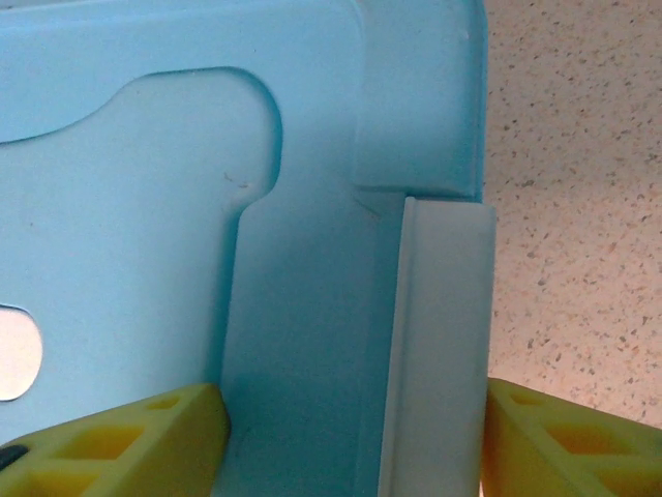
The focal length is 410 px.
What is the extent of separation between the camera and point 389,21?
0.312 ft

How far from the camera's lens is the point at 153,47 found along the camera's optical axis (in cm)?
11.6

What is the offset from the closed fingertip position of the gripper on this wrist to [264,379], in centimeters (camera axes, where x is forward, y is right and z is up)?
(0.1, -1.7, 0.5)

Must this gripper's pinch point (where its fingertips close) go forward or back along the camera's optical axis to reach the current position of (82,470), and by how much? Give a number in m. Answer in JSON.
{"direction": "back", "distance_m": 0.035}

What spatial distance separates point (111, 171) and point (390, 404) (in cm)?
9.9

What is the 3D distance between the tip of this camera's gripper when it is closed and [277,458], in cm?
1.8

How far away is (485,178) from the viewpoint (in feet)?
0.851

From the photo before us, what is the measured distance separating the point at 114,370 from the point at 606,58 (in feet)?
0.994

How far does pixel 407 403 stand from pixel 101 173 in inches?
4.08

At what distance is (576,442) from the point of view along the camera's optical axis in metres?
0.070

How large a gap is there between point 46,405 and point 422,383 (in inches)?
4.10

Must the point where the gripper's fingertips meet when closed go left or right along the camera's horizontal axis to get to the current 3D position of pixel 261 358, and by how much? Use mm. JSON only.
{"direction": "left", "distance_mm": 18}

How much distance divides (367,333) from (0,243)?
116 millimetres

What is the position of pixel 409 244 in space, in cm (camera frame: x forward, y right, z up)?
(8.4, 1.6, 0.2)

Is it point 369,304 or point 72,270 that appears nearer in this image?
point 369,304

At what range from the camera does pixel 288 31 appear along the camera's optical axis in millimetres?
105

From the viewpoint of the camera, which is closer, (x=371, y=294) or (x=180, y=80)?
(x=371, y=294)

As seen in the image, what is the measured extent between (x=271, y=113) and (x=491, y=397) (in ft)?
0.274

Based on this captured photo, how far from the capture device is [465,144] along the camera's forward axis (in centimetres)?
8.7

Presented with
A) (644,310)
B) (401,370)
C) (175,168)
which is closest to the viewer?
(401,370)

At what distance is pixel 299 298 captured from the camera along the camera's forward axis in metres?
0.094

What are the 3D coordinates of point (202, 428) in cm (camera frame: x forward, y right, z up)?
(8.4, -2.7, -3.7)

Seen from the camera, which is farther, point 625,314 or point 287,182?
point 625,314

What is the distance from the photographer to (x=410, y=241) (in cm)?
8.4

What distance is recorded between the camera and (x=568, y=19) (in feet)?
0.830

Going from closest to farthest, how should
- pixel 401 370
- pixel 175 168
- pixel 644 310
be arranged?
1. pixel 401 370
2. pixel 175 168
3. pixel 644 310

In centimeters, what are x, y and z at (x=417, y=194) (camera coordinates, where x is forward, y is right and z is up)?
(8.8, 1.8, 1.3)
